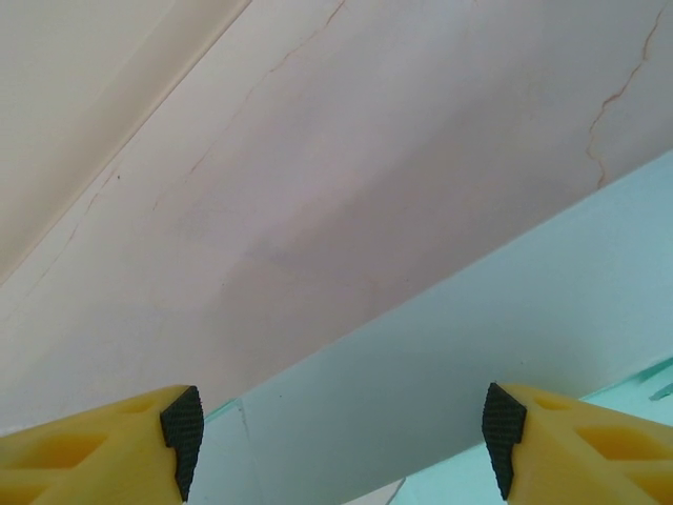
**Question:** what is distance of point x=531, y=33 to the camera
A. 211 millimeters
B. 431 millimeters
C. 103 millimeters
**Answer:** A. 211 millimeters

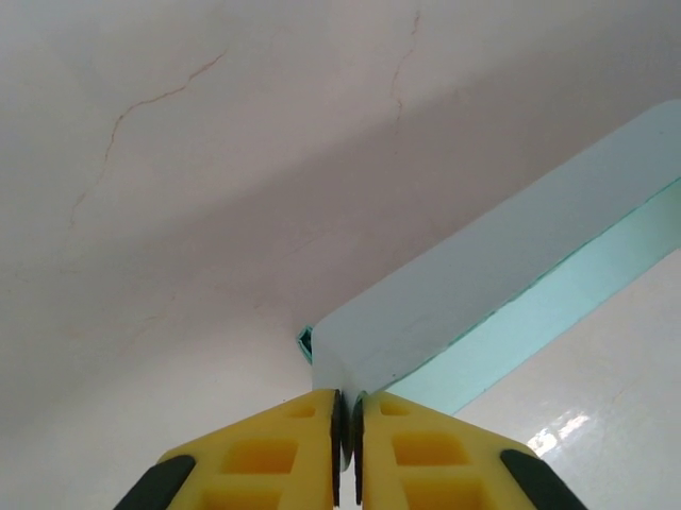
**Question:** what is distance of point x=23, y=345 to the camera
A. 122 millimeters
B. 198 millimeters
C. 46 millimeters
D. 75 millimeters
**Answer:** B. 198 millimeters

